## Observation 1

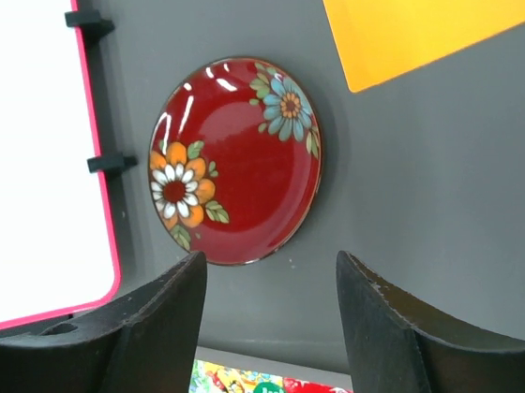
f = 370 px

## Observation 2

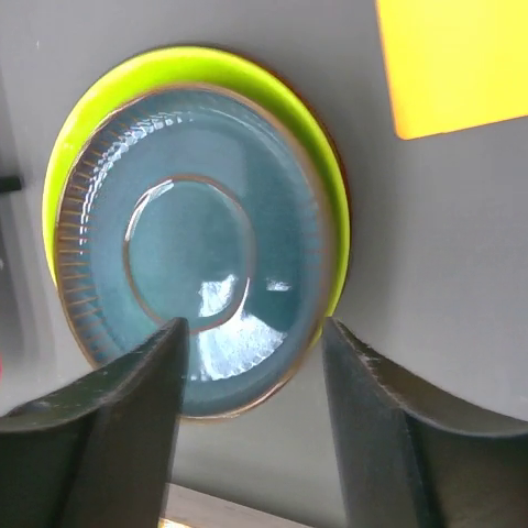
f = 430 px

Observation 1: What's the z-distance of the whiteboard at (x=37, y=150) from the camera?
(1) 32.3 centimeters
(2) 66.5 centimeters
1
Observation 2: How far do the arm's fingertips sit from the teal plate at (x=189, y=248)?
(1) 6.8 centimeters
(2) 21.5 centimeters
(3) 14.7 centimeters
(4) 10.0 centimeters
1
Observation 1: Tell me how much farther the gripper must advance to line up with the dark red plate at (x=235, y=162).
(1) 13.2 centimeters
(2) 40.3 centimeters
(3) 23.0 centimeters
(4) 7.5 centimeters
1
